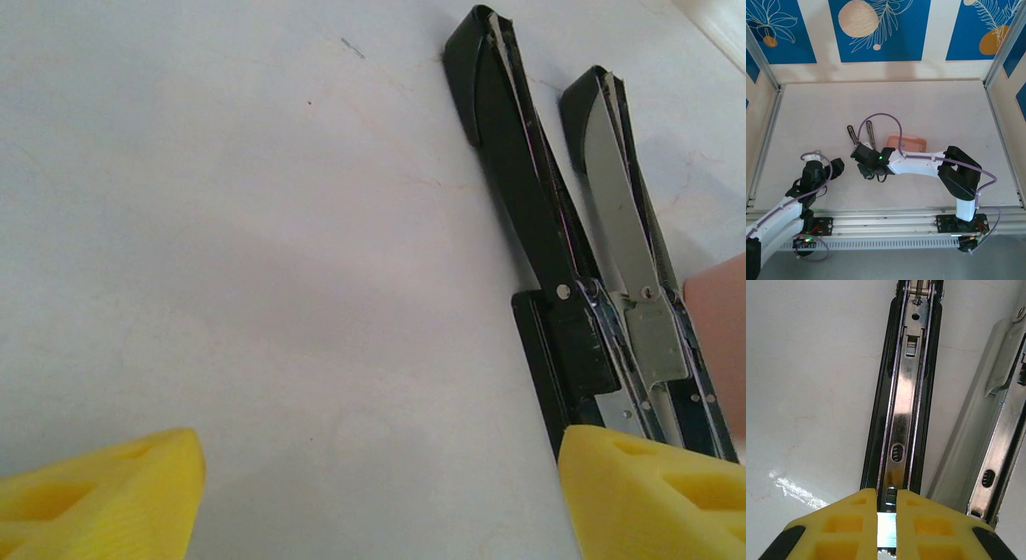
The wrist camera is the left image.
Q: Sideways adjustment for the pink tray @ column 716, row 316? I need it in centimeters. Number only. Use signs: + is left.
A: -19.0
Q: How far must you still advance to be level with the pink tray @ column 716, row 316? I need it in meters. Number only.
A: 0.153
